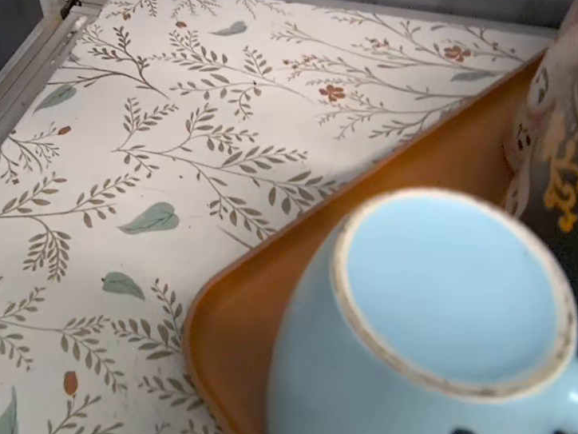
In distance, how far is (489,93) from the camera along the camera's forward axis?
0.34 metres

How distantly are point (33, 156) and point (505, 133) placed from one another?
275 millimetres

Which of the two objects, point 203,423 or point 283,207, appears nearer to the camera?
point 203,423

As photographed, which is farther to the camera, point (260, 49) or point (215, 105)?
point (260, 49)

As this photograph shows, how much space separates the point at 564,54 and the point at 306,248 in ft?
0.47

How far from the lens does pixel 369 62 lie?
1.218ft

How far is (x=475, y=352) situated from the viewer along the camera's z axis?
5.68 inches

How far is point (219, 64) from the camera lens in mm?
360

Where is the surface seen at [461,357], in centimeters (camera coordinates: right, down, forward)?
(3.8, 3.0, 14.2)

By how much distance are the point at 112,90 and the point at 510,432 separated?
0.28m

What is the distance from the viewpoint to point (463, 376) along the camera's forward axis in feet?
0.46

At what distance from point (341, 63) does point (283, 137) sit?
3.05 inches

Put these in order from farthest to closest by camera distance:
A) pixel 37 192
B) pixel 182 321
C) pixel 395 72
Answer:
pixel 395 72
pixel 37 192
pixel 182 321

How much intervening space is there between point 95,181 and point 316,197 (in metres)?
0.12

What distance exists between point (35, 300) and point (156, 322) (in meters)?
0.06

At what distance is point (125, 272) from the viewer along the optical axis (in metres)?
0.26

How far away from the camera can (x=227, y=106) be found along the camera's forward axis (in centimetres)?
33.7

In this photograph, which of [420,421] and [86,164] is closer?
[420,421]

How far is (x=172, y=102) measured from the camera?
33.4 cm

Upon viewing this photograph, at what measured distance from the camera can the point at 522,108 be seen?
0.32 meters

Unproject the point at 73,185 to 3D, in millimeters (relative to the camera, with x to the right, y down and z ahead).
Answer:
(-124, -17, 289)

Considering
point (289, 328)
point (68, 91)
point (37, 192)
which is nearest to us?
point (289, 328)

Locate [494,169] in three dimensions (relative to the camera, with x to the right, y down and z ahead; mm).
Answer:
(107, -27, 324)
